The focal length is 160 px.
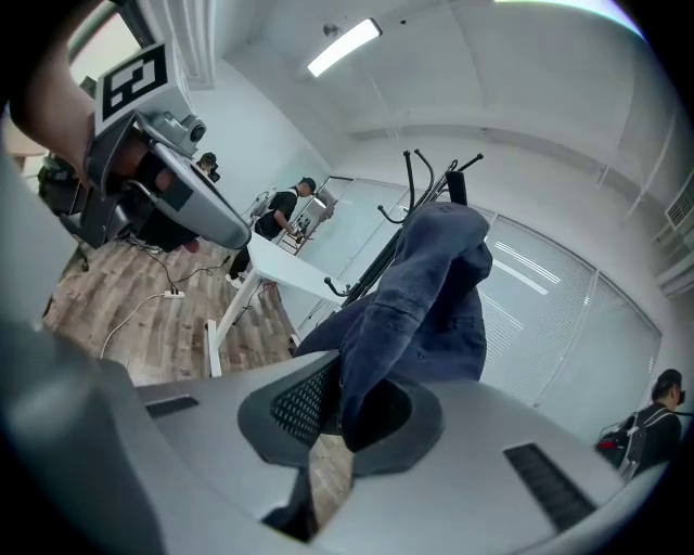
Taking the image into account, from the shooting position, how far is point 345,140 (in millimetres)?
2730

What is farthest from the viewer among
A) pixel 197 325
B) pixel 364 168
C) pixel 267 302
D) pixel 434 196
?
pixel 364 168

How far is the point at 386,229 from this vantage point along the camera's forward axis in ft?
5.762

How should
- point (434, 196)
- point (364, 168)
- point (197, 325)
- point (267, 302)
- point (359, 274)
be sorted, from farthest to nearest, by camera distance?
point (364, 168)
point (267, 302)
point (359, 274)
point (197, 325)
point (434, 196)

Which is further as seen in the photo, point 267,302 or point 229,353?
point 267,302

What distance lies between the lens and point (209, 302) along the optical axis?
1260 millimetres

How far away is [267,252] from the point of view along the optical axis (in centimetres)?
81.5

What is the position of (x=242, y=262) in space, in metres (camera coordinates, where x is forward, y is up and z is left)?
(1.769, 0.154, 1.269)

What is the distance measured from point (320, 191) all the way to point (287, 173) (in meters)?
0.688

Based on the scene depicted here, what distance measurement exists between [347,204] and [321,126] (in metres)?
1.697

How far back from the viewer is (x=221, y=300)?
55.70 inches

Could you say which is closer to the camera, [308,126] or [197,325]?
[197,325]

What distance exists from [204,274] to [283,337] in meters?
1.144

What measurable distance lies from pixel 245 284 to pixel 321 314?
1.085m

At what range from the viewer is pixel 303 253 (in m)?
2.522

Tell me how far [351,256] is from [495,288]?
1.439 meters

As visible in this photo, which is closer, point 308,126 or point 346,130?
point 308,126

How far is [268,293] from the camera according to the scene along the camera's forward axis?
234.3 cm

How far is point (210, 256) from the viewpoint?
180.9cm

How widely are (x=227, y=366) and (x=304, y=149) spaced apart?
326.5 centimetres

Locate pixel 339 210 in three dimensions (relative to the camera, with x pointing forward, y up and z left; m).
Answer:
(2.388, 0.987, 0.121)

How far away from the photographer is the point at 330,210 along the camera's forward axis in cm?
213.7

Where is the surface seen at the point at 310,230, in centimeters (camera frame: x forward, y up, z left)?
(256.6, 73.6, 60.3)
